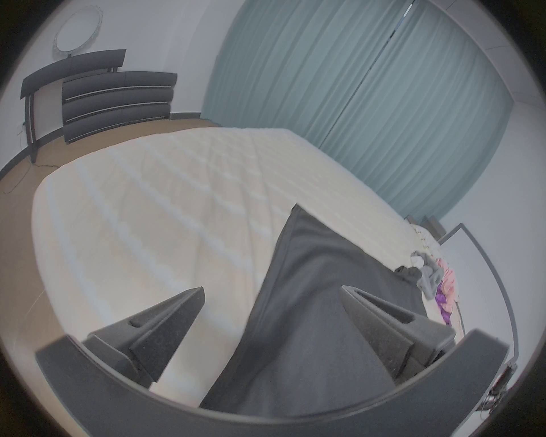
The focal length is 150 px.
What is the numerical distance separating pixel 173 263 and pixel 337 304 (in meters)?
0.253

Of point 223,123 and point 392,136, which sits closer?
point 392,136

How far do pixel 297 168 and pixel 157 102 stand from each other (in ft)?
5.973

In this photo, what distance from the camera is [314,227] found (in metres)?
0.319

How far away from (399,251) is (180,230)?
0.776m

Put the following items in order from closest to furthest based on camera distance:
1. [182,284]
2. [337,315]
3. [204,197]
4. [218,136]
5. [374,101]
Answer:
[182,284], [337,315], [204,197], [218,136], [374,101]

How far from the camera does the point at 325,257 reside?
10.89 inches

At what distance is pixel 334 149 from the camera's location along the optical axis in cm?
135.6

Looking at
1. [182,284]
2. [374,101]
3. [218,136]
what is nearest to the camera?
[182,284]

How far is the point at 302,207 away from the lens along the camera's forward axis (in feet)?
1.134

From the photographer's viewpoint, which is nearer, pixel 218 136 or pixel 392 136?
pixel 218 136

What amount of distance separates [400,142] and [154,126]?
257.3 centimetres

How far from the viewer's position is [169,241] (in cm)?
17.0

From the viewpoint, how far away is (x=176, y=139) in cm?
33.2

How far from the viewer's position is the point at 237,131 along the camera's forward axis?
1.916 feet

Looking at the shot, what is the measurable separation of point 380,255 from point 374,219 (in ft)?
0.919

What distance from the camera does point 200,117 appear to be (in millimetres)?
1773

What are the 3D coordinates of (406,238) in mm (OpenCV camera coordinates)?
(850, 127, 732)

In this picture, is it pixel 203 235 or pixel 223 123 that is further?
pixel 223 123

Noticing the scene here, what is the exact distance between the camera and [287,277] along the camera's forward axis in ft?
0.685

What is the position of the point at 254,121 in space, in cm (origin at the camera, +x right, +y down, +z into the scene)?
(-20.9, -113.7, 153.9)

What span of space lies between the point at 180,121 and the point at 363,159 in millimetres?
2264

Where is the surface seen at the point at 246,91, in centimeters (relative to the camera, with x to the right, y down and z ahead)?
(-30.1, -147.3, 136.7)
